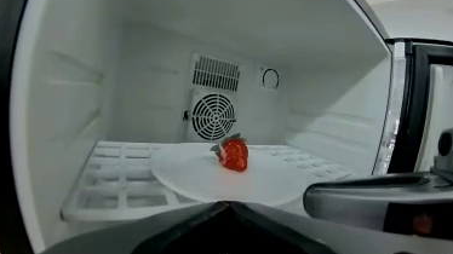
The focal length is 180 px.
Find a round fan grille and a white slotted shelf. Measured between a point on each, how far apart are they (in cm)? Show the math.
Round fan grille: pixel (208, 113), depth ≈ 29.5 cm
White slotted shelf: pixel (113, 177), depth ≈ 13.5 cm
Gap in the image plane ≈ 8.6 cm
Depth gap = 29.5 - 13.5 = 16.0 cm
Total distance = sqrt(gap in the image plane^2 + depth gap^2) = sqrt(8.6^2 + 16.0^2) = 18.2 cm
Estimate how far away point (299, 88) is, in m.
0.359
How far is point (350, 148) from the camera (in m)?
0.265
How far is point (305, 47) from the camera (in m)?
0.266
